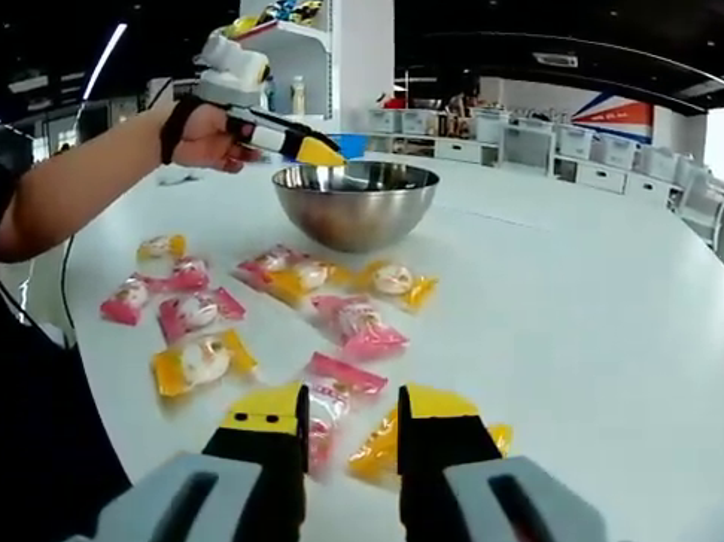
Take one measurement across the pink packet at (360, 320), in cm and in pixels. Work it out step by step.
True size ≈ 3.6 cm
Opposite edges: (340, 340), (374, 307)
Apparent size = √((374 − 340)² + (340 − 307)²) = 47 px
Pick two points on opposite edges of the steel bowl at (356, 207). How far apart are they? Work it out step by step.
True size ≈ 15.5 cm
Opposite edges: (283, 206), (428, 206)
Apparent size = 428 − 283 = 145 px
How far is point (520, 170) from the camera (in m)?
2.05
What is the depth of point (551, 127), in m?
1.83
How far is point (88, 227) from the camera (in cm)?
48.1
